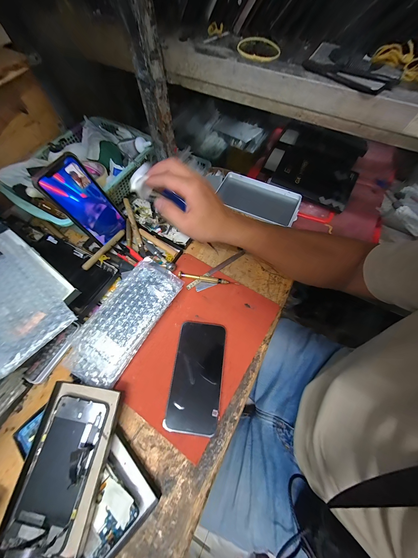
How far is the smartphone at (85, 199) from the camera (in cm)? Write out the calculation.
Edge pixels: (49, 164), (110, 239)
True size across the line of sight ~ 16.6 cm
Size in pixels = sqrt((110 - 49)**2 + (239 - 164)**2) = 97 px
Focal length ~ 200 px
Depth = focal length * true size / size in pixels = 200 * 16.6 / 97 = 34.2 cm
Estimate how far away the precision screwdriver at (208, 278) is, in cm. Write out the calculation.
Edge pixels: (177, 275), (234, 281)
True size across the line of sight ~ 10.1 cm
Size in pixels = sqrt((234 - 177)**2 + (281 - 275)**2) = 57 px
Depth = focal length * true size / size in pixels = 200 * 10.1 / 57 = 35.4 cm
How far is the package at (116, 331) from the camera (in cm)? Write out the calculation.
Edge pixels: (161, 266), (80, 382)
True size across the line of sight ~ 22.5 cm
Size in pixels = sqrt((161 - 80)**2 + (382 - 266)**2) = 141 px
Depth = focal length * true size / size in pixels = 200 * 22.5 / 141 = 31.9 cm
